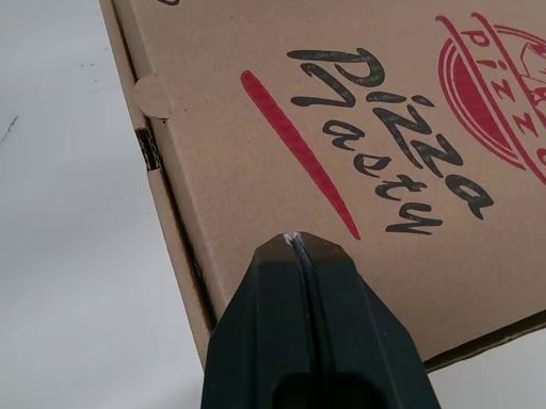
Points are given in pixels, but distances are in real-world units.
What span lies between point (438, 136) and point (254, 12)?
0.229ft

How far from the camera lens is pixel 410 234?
4.48 inches

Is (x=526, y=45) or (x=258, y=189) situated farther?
(x=526, y=45)

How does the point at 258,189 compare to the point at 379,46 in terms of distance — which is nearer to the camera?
the point at 258,189

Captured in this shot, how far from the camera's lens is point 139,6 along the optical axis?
12.7cm

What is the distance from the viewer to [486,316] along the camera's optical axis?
110 millimetres

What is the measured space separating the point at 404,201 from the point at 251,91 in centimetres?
5.4

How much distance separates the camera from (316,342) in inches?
2.52

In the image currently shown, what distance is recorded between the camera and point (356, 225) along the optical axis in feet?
0.365

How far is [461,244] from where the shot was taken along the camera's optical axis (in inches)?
4.57

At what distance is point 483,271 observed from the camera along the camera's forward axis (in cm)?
11.5

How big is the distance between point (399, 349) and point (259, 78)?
0.088 metres

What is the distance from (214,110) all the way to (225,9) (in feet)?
0.125

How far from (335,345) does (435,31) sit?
0.127 m

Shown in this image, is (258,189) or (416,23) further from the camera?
(416,23)

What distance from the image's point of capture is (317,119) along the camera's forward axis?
12.2 centimetres

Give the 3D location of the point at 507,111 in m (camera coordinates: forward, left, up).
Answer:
(0.140, -0.077, 0.031)

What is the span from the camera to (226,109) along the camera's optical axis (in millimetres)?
118

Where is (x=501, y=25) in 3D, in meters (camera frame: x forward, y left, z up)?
(0.157, -0.085, 0.067)

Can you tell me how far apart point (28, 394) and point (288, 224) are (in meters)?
0.150

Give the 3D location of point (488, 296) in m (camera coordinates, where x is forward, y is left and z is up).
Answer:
(0.112, -0.057, -0.025)
